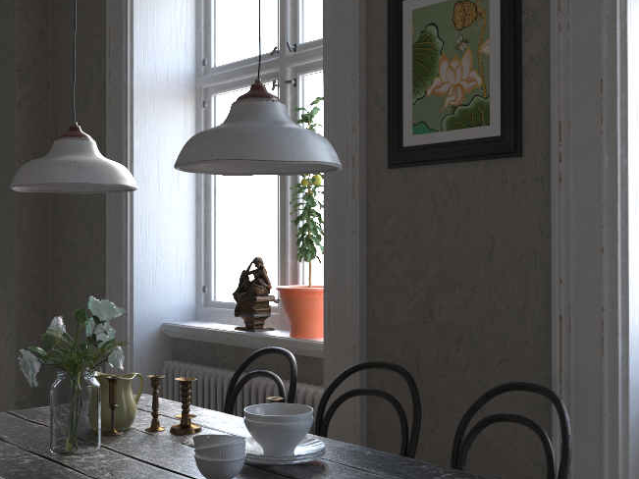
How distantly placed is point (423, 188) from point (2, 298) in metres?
2.94

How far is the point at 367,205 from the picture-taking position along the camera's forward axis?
301 cm

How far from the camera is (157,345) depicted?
4.24m

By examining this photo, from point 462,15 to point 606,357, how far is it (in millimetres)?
1118

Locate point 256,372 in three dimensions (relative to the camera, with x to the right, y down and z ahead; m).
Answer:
(-0.23, 0.48, 3.12)

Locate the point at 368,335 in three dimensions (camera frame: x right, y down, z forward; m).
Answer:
(0.17, 0.33, 3.00)

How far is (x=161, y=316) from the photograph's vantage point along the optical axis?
4.25 meters

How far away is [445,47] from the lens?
9.03ft

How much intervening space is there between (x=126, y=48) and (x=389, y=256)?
196 cm

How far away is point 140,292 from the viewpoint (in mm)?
4177

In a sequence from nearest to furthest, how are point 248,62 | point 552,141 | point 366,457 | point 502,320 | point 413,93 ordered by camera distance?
point 366,457
point 552,141
point 502,320
point 413,93
point 248,62

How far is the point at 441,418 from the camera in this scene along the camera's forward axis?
276 centimetres

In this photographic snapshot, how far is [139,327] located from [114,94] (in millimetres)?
1147

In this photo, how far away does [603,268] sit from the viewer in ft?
7.63

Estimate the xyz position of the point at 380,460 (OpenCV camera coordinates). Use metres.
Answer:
(0.16, 0.57, 2.24)

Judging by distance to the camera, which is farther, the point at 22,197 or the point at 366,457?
the point at 22,197

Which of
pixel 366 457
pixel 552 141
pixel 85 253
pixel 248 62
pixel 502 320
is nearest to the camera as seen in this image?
pixel 366 457

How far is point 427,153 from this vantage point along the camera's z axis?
2.79 meters

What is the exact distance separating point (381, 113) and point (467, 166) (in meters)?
0.42

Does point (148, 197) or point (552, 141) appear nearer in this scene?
point (552, 141)

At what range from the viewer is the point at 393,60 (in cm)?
290

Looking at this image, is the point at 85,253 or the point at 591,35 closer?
the point at 591,35

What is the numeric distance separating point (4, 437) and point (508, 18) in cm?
191
